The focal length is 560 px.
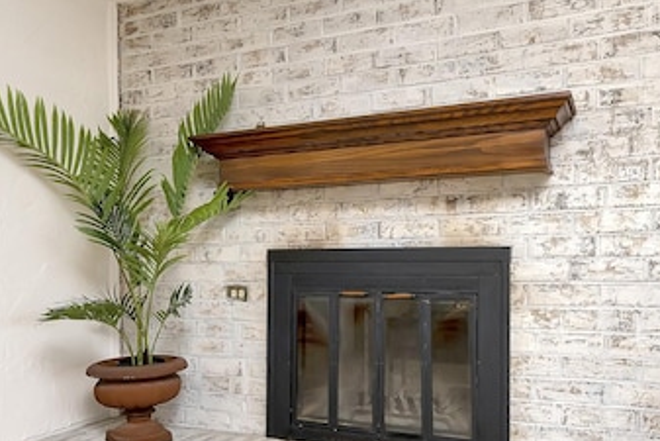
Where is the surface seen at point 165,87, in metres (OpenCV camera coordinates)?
(-0.79, -0.63, 2.84)

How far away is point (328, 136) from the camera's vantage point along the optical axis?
2205mm

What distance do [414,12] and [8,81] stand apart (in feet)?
5.51

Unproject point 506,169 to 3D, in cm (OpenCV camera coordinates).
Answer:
(61, -17, 191)

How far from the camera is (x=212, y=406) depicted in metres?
2.57

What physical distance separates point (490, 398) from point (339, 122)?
3.86ft

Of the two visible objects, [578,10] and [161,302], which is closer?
[578,10]

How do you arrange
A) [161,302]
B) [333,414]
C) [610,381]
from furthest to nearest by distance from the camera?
[161,302] → [333,414] → [610,381]

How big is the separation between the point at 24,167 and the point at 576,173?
2.22 m

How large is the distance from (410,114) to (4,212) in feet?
5.53

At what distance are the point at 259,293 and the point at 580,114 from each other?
1.51 metres

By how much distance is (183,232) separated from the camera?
7.63 feet

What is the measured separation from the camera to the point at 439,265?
2136 millimetres

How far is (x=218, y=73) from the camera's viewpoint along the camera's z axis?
8.91 ft

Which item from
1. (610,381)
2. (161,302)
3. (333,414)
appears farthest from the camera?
(161,302)

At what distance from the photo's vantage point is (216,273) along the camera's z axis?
104 inches

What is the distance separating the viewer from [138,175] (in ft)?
9.43

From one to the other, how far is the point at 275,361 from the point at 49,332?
1.00 m

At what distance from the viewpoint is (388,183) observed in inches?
90.1

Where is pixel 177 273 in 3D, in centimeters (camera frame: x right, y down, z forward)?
(-73, 27, 274)

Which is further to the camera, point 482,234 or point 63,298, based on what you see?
point 63,298

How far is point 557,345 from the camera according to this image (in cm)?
194

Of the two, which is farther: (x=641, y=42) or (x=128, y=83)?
(x=128, y=83)
